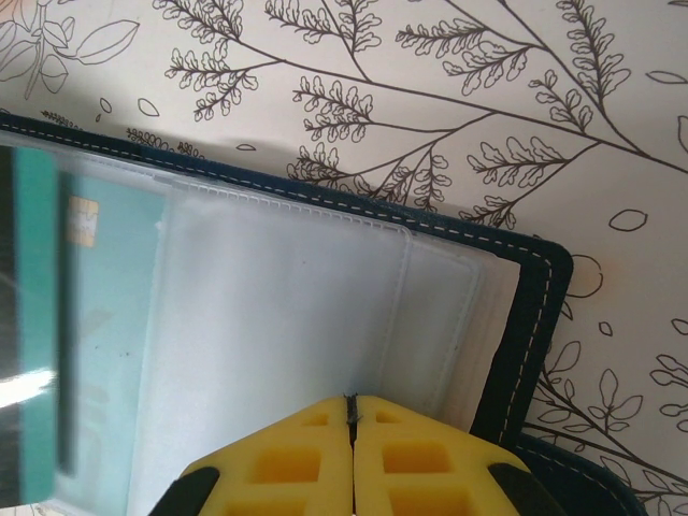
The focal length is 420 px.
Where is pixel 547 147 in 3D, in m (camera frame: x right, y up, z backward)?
(0.040, 0.022, -0.082)

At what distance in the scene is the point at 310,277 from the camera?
88 millimetres

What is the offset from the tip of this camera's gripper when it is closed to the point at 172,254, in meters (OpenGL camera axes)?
(-0.040, 0.036, 0.000)

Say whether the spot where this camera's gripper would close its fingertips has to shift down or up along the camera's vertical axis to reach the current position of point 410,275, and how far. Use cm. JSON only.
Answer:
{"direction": "up", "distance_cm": 3.2}

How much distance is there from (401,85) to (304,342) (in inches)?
2.29

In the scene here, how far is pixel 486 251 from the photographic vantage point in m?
0.085

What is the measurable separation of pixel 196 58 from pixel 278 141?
2.9 cm

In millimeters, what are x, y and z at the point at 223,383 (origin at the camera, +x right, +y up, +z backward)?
(-28, -28, -95)

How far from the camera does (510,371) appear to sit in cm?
8.5

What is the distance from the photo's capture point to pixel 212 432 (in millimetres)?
97

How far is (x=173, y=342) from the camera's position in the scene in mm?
96

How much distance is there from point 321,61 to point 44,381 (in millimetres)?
101

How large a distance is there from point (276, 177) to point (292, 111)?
1.5 cm

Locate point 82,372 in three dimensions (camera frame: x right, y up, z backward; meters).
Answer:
(-0.066, -0.028, -0.103)

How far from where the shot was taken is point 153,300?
0.096m

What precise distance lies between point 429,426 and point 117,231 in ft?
0.261

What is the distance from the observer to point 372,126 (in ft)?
0.298

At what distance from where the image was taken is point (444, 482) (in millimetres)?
58

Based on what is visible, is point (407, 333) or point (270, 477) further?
point (407, 333)

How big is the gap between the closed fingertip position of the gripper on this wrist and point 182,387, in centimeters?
4.0

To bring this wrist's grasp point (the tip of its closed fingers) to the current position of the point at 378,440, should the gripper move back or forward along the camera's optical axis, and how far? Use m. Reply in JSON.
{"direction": "back", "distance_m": 0.023}

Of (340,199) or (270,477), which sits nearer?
(270,477)

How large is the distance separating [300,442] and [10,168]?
84 millimetres

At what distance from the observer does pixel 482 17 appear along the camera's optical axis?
0.083m
